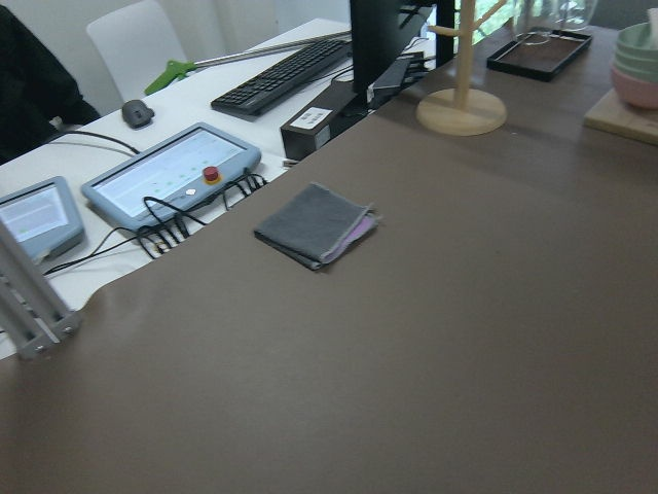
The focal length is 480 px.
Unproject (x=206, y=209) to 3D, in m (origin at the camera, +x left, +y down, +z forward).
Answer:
(0.219, -0.072, 0.848)

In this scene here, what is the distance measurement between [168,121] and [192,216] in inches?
16.13

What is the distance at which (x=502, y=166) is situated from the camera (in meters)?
0.696

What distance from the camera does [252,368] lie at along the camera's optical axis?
487mm

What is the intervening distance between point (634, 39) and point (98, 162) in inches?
40.02

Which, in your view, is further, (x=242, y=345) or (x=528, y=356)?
(x=242, y=345)

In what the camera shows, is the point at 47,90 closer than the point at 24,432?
No

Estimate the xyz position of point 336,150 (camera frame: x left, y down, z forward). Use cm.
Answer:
(-1.1, -16.0, 77.4)

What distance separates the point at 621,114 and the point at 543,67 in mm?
212

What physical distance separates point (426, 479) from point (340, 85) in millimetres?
841

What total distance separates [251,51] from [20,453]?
1230mm

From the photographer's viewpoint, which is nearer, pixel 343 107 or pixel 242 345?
pixel 242 345

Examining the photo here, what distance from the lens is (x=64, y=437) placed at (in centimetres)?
45.2

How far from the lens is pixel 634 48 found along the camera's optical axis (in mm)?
682

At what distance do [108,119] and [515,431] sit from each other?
1143 millimetres

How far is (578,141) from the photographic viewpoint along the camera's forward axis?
28.44 inches

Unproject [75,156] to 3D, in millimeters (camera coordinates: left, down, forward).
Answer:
(561, -205, 1055)

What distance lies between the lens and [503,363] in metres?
0.462

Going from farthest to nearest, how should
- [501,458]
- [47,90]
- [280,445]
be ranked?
1. [47,90]
2. [280,445]
3. [501,458]

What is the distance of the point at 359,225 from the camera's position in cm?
62.0

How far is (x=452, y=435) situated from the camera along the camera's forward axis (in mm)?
416

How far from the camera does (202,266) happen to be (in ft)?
1.989

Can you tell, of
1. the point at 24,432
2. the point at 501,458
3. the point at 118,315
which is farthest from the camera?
the point at 118,315
